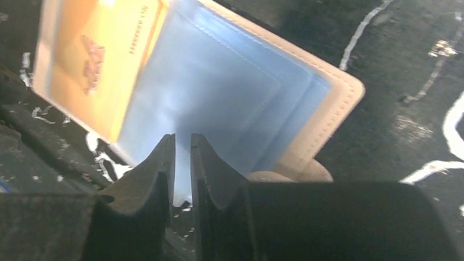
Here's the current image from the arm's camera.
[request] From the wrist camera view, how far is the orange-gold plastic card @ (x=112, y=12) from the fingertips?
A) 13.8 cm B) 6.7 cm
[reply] B)
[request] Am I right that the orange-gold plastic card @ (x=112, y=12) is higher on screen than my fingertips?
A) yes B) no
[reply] A)
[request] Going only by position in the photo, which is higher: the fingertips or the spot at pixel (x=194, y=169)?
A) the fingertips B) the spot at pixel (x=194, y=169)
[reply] A)
